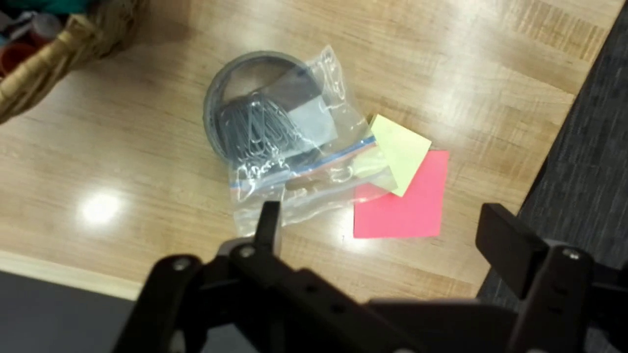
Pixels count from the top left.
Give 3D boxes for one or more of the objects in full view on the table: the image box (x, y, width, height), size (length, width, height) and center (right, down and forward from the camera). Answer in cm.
1. gray tape roll: [203, 51, 116, 112], [8.1, 4.6, 5.1], [-4.4, -5.7, 25.2] cm

